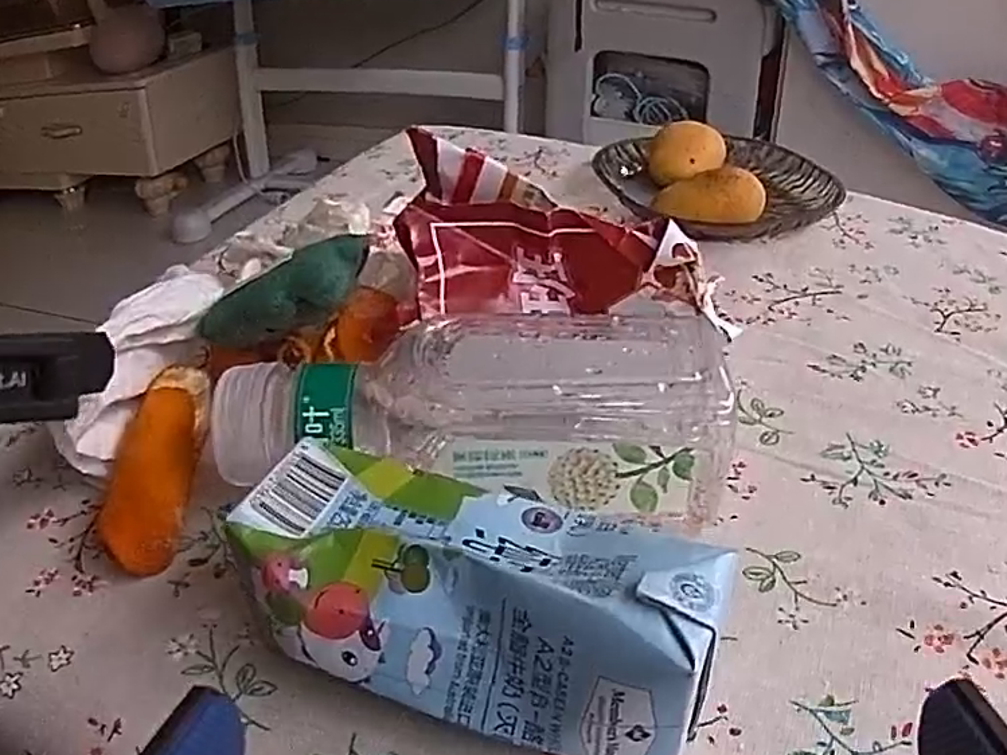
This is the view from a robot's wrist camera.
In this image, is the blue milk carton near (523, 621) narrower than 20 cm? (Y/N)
Y
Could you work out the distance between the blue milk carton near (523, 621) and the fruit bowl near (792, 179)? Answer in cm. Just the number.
42.0
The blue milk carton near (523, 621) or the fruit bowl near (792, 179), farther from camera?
fruit bowl
